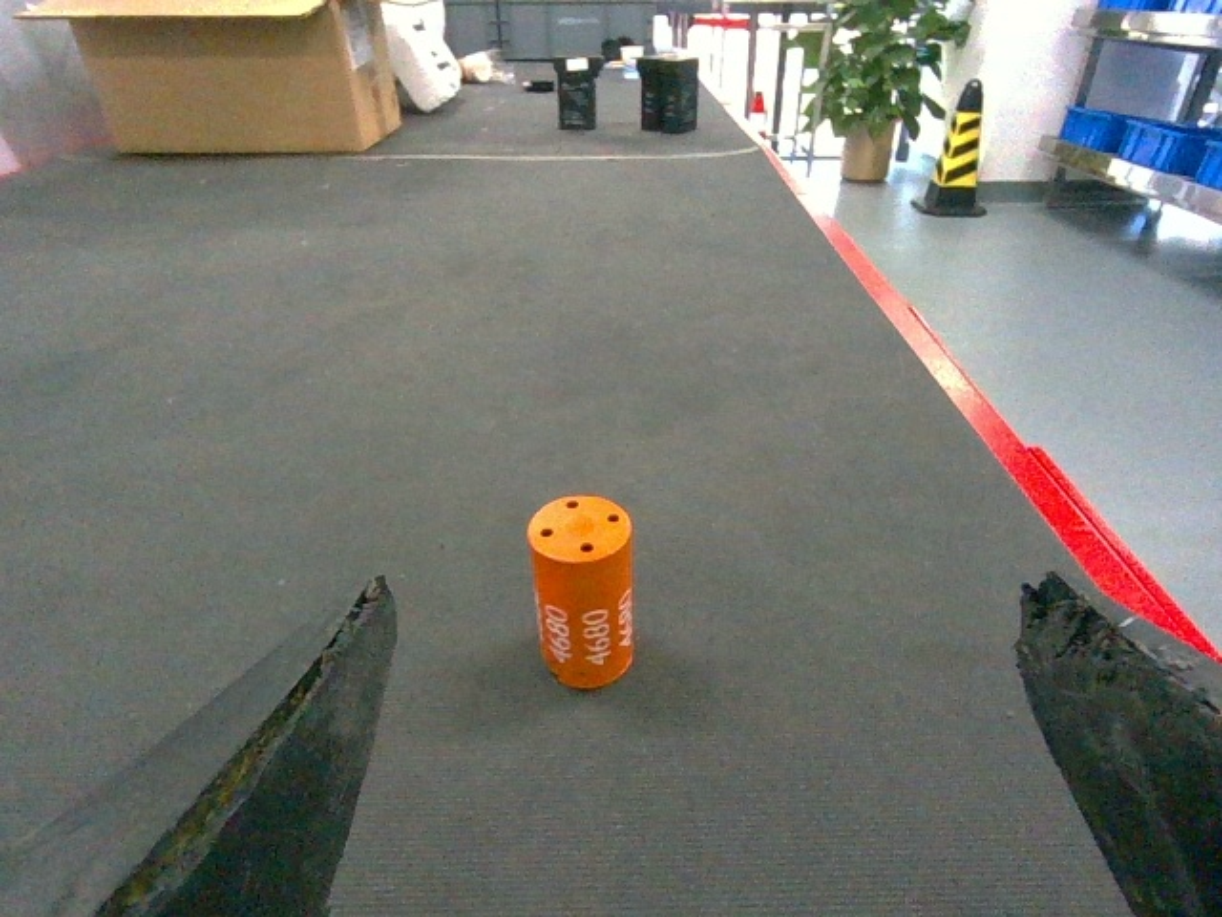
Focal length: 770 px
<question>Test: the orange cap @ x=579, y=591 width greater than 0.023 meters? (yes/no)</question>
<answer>yes</answer>
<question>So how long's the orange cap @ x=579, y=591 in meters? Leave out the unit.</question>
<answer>0.088</answer>
